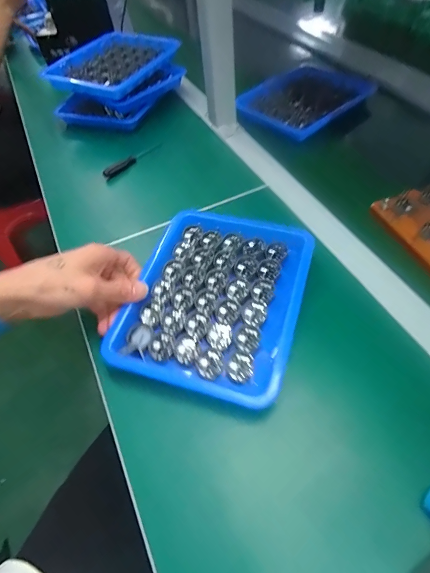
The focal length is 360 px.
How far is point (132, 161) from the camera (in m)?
0.55
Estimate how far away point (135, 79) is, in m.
0.63
